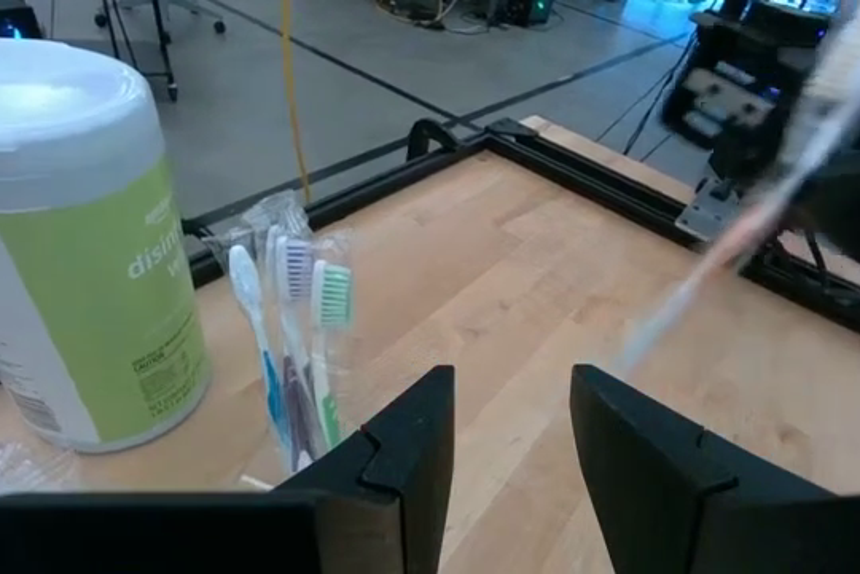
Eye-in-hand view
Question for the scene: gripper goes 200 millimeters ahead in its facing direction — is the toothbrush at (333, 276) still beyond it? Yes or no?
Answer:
no
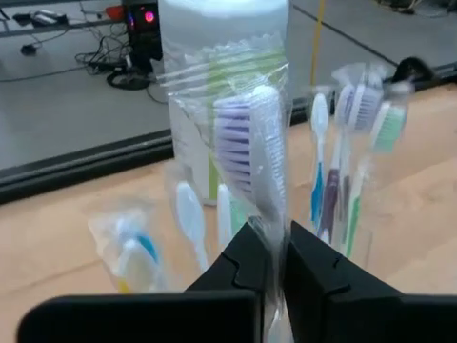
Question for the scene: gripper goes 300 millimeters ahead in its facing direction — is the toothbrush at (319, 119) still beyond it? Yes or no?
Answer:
no
